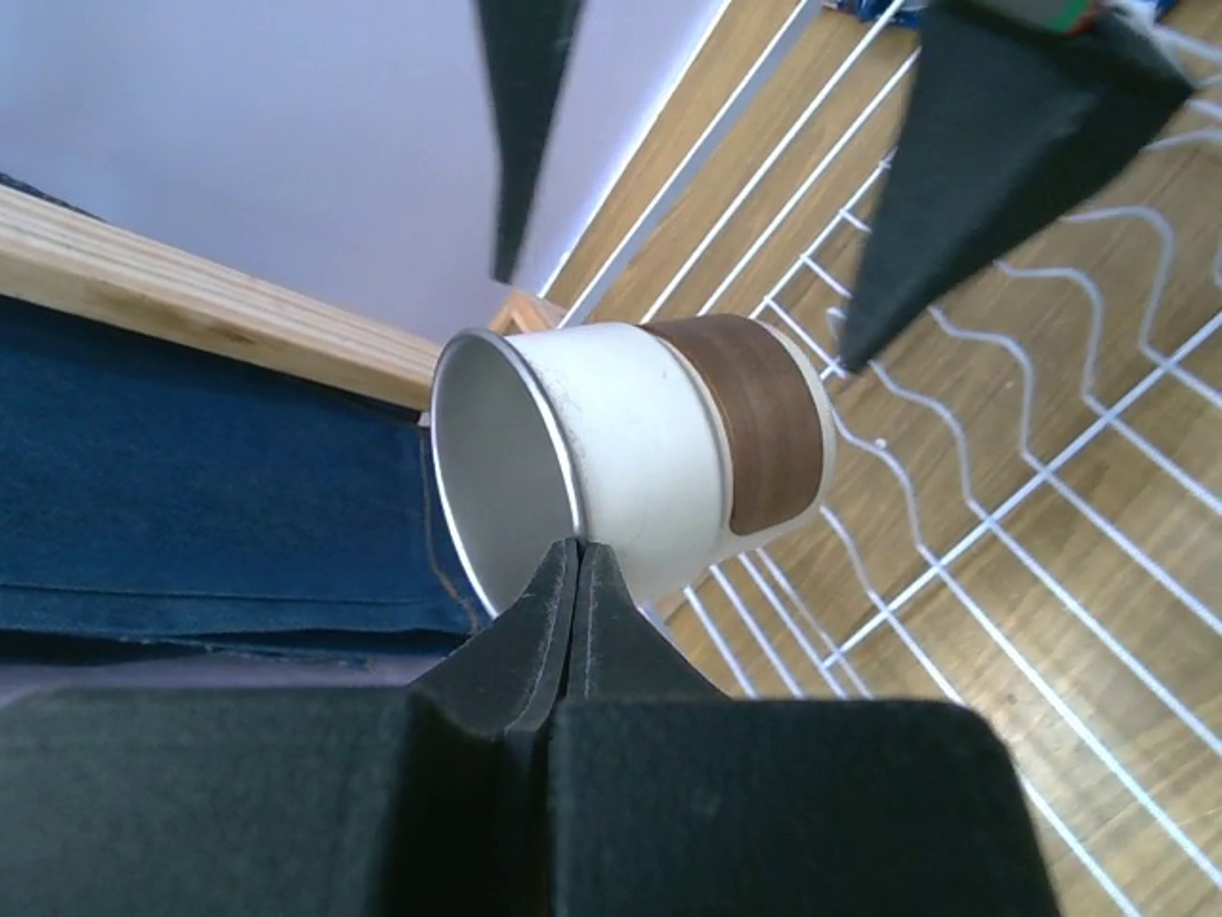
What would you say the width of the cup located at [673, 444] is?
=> About 64 mm.
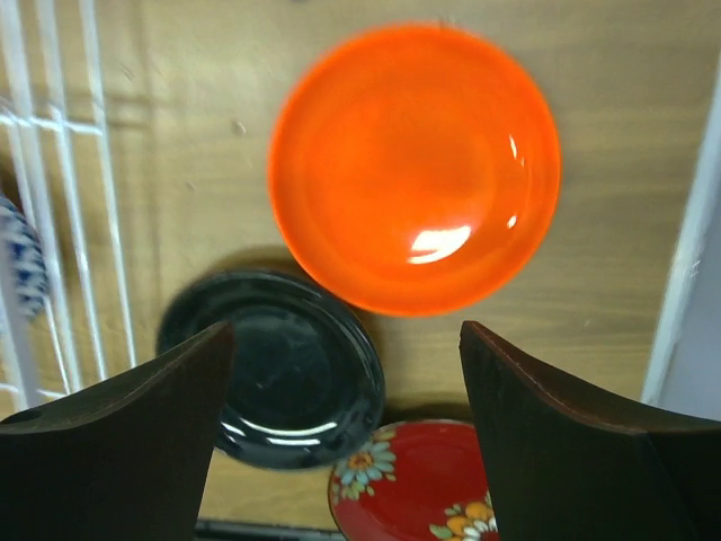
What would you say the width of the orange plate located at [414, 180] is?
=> About 149 mm.
